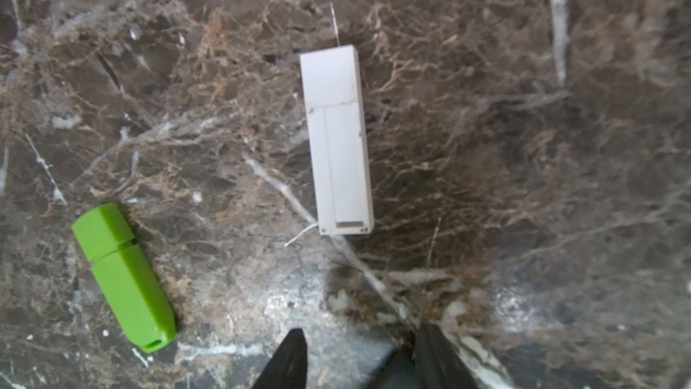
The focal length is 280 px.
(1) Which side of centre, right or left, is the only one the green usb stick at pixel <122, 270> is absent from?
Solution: Right
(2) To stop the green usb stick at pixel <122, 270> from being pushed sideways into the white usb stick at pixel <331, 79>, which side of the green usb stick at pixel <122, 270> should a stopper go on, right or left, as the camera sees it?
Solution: Right
